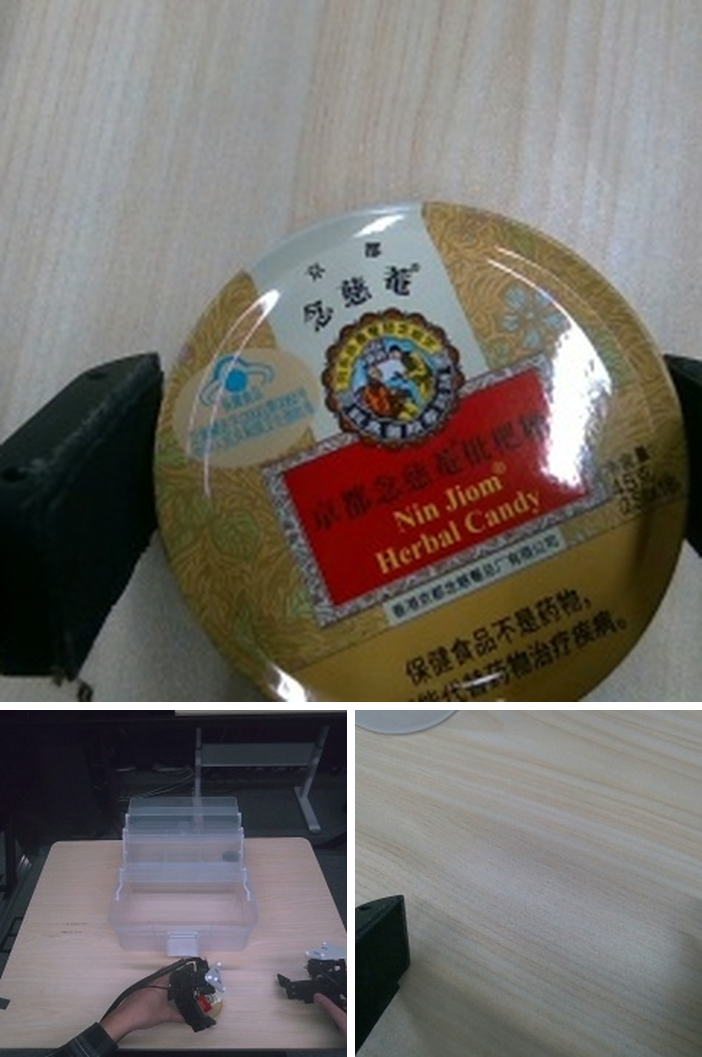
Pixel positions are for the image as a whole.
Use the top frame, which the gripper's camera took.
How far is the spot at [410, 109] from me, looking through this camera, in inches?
Estimated at 4.6 in.
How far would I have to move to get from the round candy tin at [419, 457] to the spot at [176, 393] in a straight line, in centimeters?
I'd say 2.9 cm.
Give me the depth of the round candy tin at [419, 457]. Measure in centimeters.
Its depth is about 7.1 cm.
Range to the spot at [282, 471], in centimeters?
Around 7.1 cm.
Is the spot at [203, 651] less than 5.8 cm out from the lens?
no
